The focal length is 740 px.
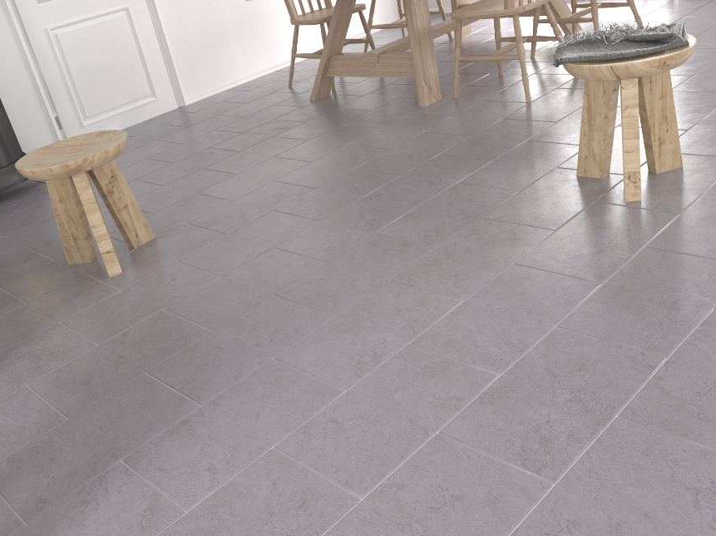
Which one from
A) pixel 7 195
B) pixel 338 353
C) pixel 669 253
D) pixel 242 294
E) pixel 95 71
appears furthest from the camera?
pixel 95 71

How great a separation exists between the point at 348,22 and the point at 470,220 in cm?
248

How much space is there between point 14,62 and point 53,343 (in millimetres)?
2872

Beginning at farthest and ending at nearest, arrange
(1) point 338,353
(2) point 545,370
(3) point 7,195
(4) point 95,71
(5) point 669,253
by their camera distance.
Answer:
1. (4) point 95,71
2. (3) point 7,195
3. (5) point 669,253
4. (1) point 338,353
5. (2) point 545,370

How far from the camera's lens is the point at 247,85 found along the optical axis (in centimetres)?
572

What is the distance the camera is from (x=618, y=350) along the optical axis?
184 centimetres

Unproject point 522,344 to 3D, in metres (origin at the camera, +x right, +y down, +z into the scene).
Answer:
(0.43, 0.20, 1.94)

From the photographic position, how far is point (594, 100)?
8.78ft

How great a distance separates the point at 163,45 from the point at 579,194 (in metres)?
3.65

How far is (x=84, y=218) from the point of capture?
2.99 metres

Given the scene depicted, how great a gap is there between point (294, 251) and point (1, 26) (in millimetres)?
2991

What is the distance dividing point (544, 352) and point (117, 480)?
3.61 ft

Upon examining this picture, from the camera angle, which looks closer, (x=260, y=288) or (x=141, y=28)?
(x=260, y=288)

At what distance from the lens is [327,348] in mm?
2101

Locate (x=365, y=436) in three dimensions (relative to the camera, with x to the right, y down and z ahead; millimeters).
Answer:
(17, 396, 1724)

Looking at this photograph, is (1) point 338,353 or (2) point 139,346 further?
(2) point 139,346

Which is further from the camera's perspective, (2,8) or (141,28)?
(141,28)

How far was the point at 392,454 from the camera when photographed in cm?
165

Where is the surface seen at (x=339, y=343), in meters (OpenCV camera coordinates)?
(-0.05, 0.22, 2.11)

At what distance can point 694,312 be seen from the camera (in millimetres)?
1921

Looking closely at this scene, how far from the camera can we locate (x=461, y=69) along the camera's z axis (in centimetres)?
479

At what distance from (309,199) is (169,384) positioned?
132 centimetres

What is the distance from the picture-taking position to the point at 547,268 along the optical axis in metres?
2.27
